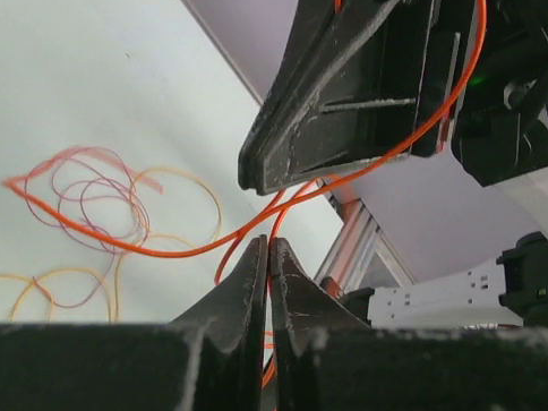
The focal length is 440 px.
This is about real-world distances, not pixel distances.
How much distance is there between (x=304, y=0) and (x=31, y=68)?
0.480 meters

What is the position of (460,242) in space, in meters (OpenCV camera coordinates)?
(0.371, 0.074, 0.883)

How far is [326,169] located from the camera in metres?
0.166

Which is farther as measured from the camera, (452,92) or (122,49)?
(122,49)

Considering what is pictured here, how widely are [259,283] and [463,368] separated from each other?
0.069m

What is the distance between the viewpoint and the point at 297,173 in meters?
0.155

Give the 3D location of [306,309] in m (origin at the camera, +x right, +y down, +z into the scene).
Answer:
(0.006, 0.020, 0.084)

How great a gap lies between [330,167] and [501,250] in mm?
806

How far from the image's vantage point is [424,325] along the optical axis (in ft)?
1.832

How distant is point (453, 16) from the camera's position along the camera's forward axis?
174 mm

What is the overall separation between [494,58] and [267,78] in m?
0.640

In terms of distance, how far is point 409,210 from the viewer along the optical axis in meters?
0.898

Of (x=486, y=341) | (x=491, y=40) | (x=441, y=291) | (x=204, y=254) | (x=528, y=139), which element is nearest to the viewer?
(x=486, y=341)

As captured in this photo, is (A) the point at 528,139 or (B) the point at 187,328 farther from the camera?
(A) the point at 528,139

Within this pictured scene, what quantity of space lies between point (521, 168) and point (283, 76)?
0.201 m

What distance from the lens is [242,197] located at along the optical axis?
0.707 meters

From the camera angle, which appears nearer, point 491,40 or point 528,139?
point 491,40

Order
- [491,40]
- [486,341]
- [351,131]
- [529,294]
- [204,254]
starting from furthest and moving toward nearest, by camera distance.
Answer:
1. [204,254]
2. [529,294]
3. [491,40]
4. [351,131]
5. [486,341]

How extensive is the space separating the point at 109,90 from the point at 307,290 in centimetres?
57.6

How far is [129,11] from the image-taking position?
0.655 metres

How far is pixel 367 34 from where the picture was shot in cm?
15.2

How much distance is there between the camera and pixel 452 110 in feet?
0.613

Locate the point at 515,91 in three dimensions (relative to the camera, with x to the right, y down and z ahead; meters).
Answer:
(0.138, -0.065, 0.249)
